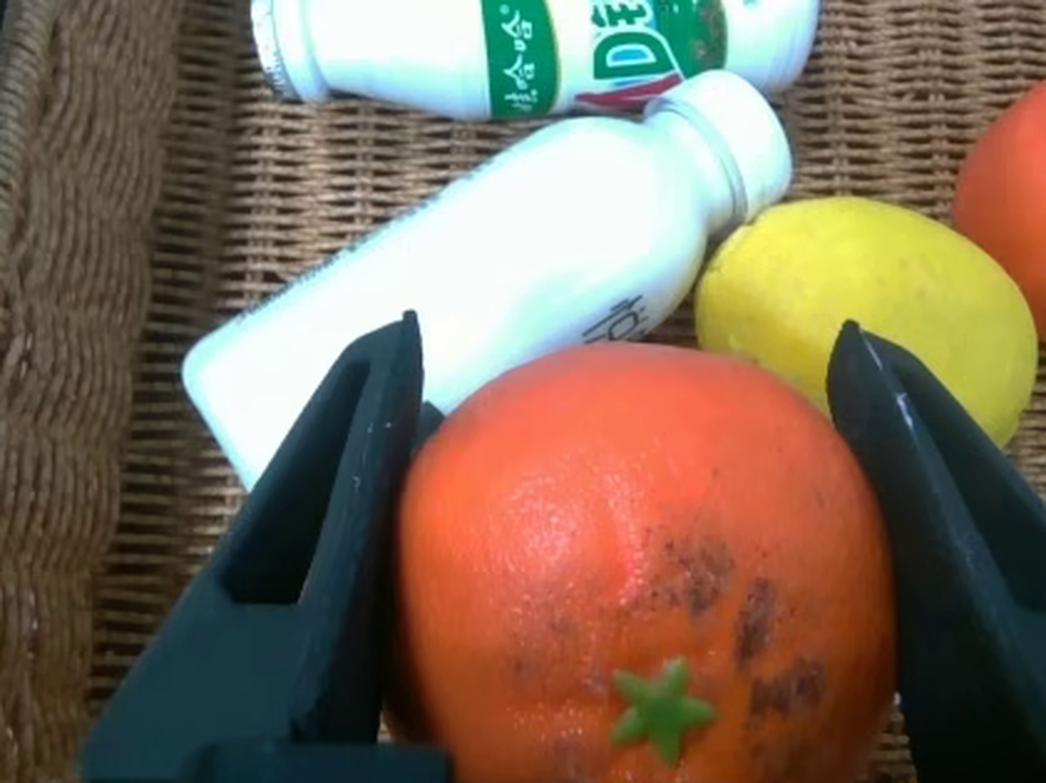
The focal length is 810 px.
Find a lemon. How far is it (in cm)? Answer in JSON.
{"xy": [836, 259], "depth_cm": 17.4}
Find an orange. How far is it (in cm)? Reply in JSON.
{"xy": [644, 667], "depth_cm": 8.4}
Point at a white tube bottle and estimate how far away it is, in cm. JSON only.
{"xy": [465, 26], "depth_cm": 20.0}
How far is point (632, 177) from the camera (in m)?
0.19
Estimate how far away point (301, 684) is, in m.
0.07
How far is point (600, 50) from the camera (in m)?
0.20
